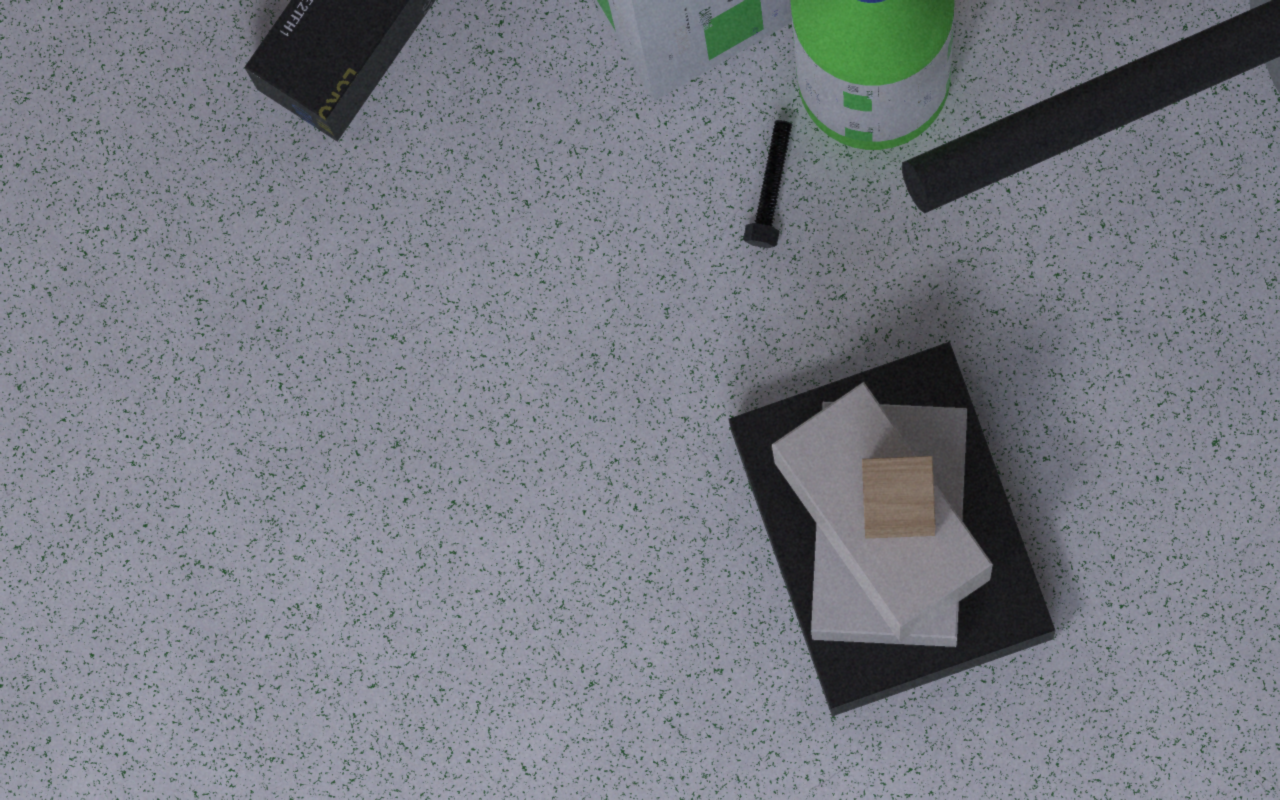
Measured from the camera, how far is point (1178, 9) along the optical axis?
176.2cm

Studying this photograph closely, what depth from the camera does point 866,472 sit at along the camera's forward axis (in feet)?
5.255

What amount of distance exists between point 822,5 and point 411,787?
0.365 m

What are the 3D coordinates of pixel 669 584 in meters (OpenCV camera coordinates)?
(0.012, 0.076, 1.731)

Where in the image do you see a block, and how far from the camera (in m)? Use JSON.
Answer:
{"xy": [898, 497], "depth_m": 1.599}

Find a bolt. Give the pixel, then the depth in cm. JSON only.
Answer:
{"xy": [770, 190], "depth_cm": 174.9}

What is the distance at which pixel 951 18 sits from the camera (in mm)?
1643

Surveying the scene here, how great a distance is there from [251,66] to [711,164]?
0.196 metres

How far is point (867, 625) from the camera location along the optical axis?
1.663 meters

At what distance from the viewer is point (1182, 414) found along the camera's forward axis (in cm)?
173.1

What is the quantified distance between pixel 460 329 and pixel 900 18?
0.826ft

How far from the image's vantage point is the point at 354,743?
1726 mm

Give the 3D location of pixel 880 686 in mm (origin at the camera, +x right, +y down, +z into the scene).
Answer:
(96, 115, 1687)

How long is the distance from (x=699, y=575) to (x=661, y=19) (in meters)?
0.233

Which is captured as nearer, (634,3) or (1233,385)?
(634,3)

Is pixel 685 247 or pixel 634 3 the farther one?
pixel 685 247

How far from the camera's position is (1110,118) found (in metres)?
1.625

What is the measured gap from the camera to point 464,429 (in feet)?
5.733
